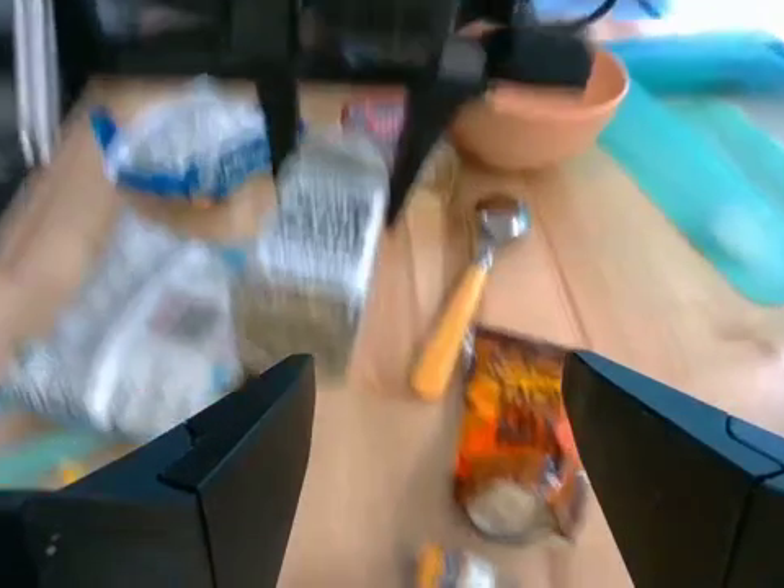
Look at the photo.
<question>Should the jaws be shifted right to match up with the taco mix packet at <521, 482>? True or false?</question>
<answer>true</answer>
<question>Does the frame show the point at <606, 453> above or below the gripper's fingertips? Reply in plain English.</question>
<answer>In the frame, the point at <606, 453> is below the gripper's fingertips.</answer>
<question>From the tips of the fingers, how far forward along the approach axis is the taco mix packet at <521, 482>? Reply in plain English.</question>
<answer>The approach depth from the fingertips to the taco mix packet at <521, 482> is about 85 mm.</answer>
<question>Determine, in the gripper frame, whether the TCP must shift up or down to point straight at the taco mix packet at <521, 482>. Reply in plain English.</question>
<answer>For pointing at the taco mix packet at <521, 482>, the required vertical shift in the gripper frame is down.</answer>
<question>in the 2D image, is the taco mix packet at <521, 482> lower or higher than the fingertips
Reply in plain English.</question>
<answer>In the 2D image, the taco mix packet at <521, 482> appears lower than the fingertips.</answer>
